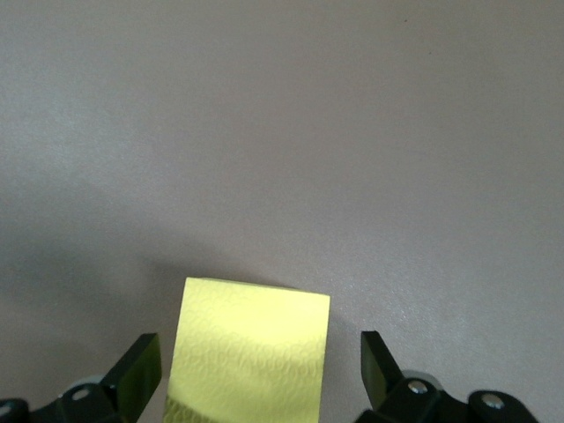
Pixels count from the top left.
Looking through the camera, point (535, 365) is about 20.9 cm away.
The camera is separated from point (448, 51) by 24.2 cm.
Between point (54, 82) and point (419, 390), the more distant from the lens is point (54, 82).
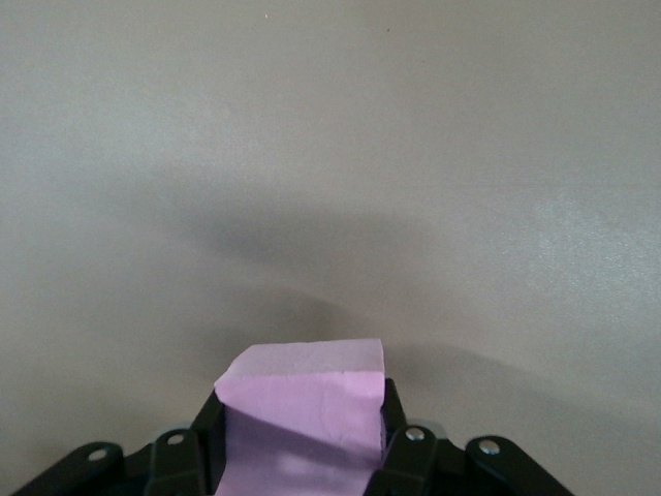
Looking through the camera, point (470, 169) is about 23.5 cm away.
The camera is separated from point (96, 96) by 29.3 cm.
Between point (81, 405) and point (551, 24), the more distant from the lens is point (81, 405).
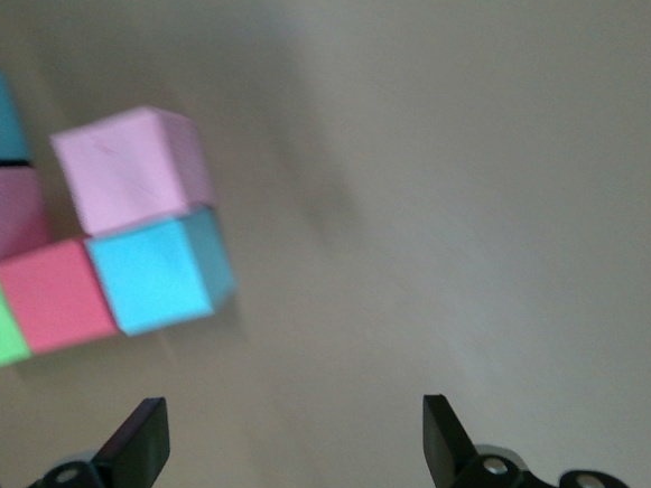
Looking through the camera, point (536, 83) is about 28.5 cm away.
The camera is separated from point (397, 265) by 31.3 cm.
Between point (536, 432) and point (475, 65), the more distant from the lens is point (536, 432).
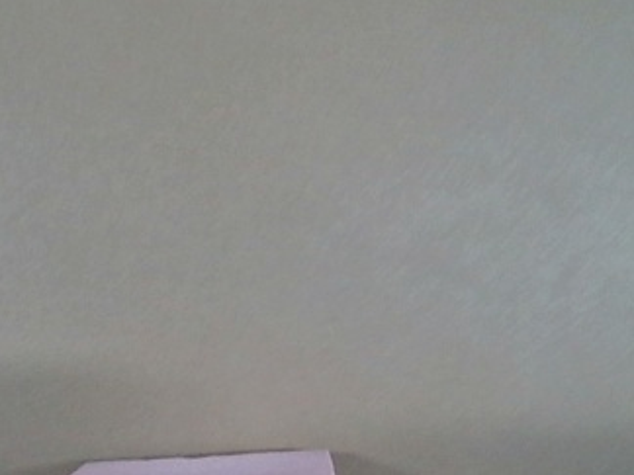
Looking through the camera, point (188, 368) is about 19.9 cm away.
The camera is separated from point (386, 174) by 20.9 cm.
